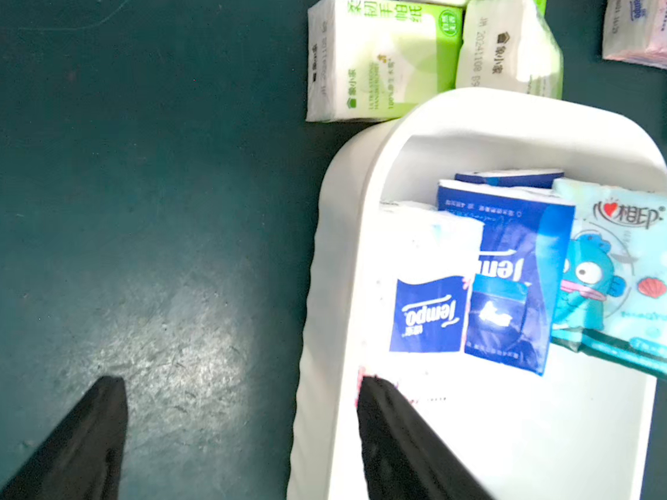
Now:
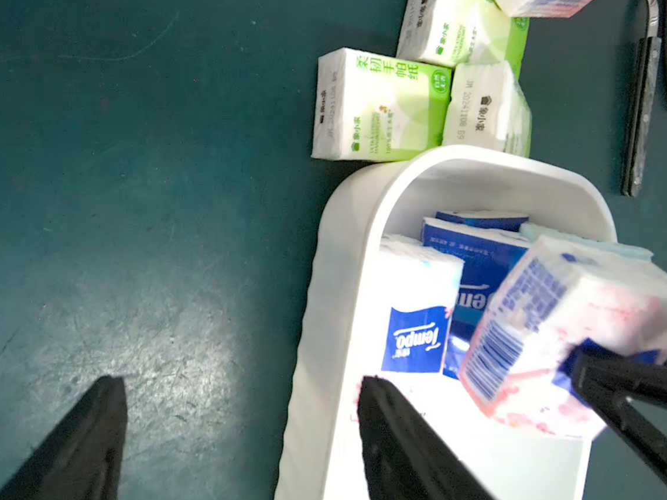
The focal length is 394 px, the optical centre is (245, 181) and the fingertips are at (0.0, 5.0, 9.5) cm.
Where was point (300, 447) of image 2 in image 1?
[307, 437]
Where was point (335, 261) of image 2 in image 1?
[336, 233]
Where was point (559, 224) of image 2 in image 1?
[601, 177]
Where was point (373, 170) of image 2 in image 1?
[374, 129]
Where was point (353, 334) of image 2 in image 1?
[352, 312]
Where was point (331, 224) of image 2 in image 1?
[331, 193]
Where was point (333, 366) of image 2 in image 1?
[335, 349]
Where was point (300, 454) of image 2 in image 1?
[307, 444]
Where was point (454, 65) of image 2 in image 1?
[465, 3]
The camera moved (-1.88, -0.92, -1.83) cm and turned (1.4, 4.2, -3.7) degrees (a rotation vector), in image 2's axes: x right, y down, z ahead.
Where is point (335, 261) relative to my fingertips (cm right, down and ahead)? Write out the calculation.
Match in image 1: (336, 233)
Lens distortion: small
Corrected for the turn = (336, 233) rotated by (-1.4, -4.2, 3.7) degrees = (303, 247)
Parallax in x = 303 - 335 = -32 px
Pixels from centre = 303 - 245 = 58 px
Depth = (focal length * move right - pixels from centre * move ahead) / parallax = (394 * (-1.88) - 58 * (-1.83)) / (-32) = (-740.72 - (-106.14)) / (-32) = -634.58 / (-32) = 19.8 cm
Right of the camera ~ 4.5 cm
Down from the camera ~ 3.8 cm
From the fingertips = (right, down, depth) - fingertips = (4.5, 3.8, 19.8) - (0.0, 5.0, 9.5) = (4.5, -1.2, 10.3) cm
Between the fingers? no
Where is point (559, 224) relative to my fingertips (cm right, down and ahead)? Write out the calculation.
Match in image 1: (601, 177)
Lens distortion: small, but non-square pixels can throw off triangulation
Depth by eye ~ 22.4 cm
Right of the camera ~ 17.9 cm
Down from the camera ~ 2.3 cm
From the fingertips = (right, down, depth) - fingertips = (17.9, 2.3, 22.4) - (0.0, 5.0, 9.5) = (17.9, -2.7, 12.9) cm
Between the fingers? no
